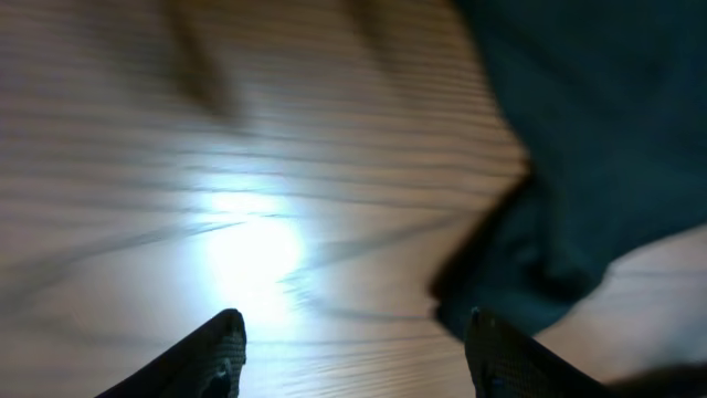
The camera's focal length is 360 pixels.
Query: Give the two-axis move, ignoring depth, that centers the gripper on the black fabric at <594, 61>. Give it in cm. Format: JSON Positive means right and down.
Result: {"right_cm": 11.6, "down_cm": -5.7}
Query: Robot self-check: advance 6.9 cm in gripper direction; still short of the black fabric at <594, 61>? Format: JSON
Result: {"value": true}
